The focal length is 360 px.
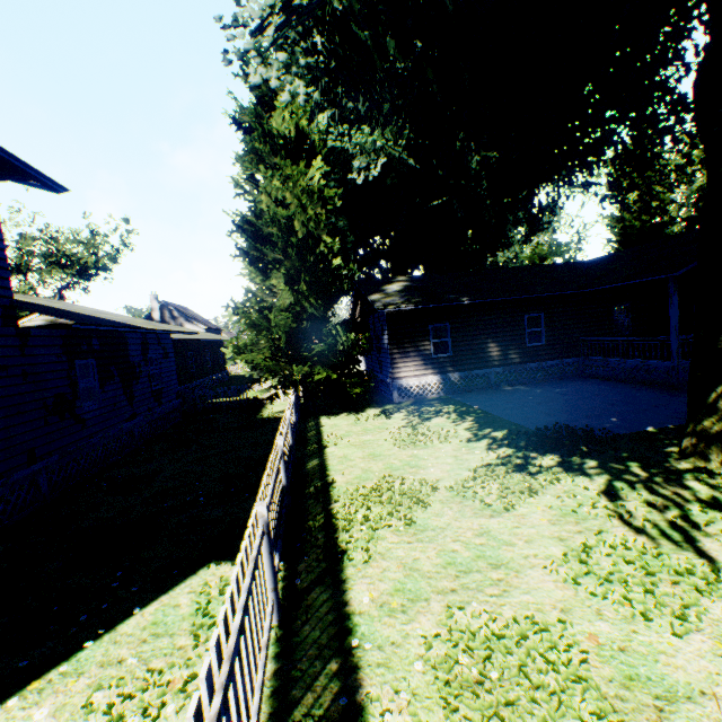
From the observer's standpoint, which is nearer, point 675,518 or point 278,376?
point 675,518

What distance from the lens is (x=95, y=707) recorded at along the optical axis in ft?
11.7

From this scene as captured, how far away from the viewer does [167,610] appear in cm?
486

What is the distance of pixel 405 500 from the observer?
24.0 feet

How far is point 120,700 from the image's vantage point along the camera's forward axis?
12.0 ft

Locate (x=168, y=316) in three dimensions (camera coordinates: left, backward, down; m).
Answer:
(27.56, -51.72, -6.38)

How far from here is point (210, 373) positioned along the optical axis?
3438cm

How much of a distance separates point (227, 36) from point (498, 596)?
13408 mm

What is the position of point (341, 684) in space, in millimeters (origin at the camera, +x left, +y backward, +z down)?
(195, -3572, 3198)

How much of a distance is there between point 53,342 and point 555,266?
81.7 feet

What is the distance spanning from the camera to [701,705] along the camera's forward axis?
3.04m

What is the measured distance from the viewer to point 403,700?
3.36 m

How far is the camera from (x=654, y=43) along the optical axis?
9.97 meters

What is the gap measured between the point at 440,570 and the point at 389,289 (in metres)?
15.6

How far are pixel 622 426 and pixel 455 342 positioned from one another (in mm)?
8388

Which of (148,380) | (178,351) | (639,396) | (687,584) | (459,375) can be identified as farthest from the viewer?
(178,351)

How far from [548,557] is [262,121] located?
1686 centimetres

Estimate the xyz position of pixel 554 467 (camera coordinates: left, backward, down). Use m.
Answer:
(-4.24, -7.91, 2.34)

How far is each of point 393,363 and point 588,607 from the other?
1347 centimetres

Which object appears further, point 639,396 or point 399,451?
point 639,396

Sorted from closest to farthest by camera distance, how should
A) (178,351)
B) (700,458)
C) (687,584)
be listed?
(687,584) < (700,458) < (178,351)

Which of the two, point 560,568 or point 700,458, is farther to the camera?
point 700,458

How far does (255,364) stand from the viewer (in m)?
15.7
